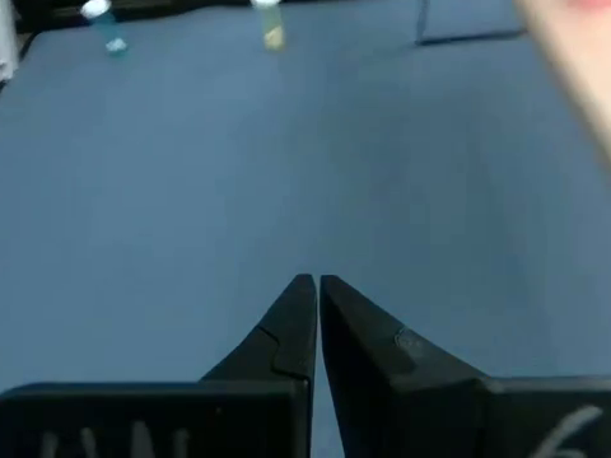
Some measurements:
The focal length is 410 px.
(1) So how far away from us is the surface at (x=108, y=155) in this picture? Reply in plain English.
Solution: Around 0.401 m.
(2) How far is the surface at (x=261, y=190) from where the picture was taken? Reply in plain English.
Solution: I'd estimate 0.357 m.
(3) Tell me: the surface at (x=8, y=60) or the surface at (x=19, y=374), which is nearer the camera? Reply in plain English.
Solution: It's the surface at (x=19, y=374).
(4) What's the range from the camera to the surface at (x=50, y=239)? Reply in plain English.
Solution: 0.346 m, roughly.
